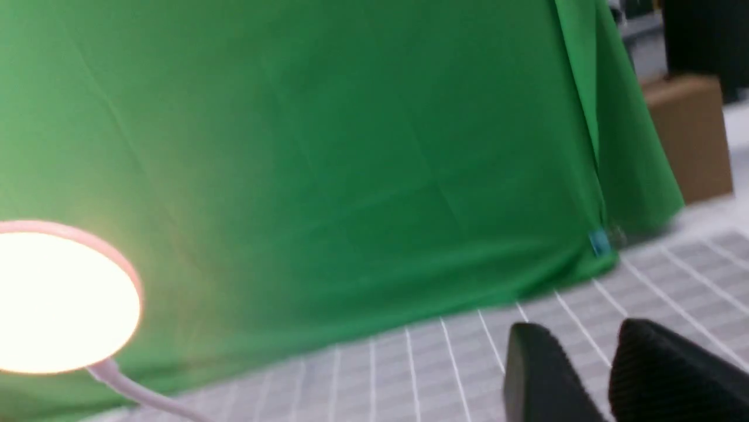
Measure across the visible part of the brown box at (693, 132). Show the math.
True size ≈ 17.2 cm
Endpoints: (677, 75), (713, 198)
Size in the image = √((713 - 677)² + (198 - 75)²) = 128 px
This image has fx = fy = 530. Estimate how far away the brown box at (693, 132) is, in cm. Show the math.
Depth = focal length × true size / size in the image = 530 × 17.2 / 128 = 71.2 cm
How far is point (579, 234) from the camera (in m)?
0.659
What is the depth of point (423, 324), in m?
0.672
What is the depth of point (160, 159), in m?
0.614
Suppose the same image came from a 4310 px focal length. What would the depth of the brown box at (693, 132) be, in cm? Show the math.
Depth = focal length × true size / size in the image = 4310 × 17.2 / 128 = 579.2 cm
